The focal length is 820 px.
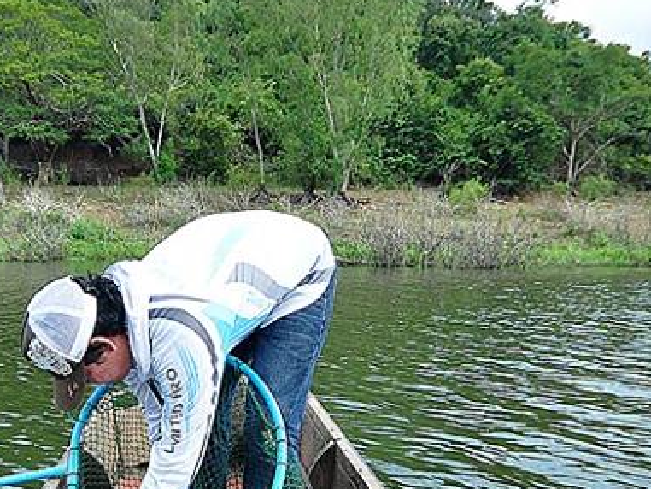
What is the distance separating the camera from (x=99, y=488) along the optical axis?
4.59 metres

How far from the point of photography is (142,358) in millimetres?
3385

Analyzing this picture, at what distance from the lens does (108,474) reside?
474cm

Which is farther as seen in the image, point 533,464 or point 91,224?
point 91,224

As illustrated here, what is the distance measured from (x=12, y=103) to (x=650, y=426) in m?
36.6

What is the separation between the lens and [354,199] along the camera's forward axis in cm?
3916

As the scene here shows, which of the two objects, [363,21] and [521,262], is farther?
[363,21]

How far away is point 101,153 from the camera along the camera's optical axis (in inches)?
1733

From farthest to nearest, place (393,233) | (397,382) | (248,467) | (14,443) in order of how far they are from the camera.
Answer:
(393,233) > (397,382) > (14,443) > (248,467)

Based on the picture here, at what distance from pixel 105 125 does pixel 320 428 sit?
124 ft

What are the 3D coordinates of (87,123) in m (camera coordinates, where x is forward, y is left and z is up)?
(41.63, 12.51, 6.35)

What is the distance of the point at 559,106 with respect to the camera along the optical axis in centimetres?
4907

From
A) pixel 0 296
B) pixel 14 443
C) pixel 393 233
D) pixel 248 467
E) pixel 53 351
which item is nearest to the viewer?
pixel 53 351

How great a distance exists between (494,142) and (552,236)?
15.1m

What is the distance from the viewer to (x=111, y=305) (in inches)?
130

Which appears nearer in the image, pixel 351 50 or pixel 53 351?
pixel 53 351

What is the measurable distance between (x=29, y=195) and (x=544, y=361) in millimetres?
20863

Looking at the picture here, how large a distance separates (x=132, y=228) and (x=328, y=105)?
38.2 feet

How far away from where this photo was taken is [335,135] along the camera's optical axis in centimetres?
3747

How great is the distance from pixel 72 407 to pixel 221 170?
125ft

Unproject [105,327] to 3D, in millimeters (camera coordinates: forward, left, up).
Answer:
(3281, 916, -344)

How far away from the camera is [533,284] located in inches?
948

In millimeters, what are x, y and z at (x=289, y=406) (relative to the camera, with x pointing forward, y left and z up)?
(4352, 202, -862)
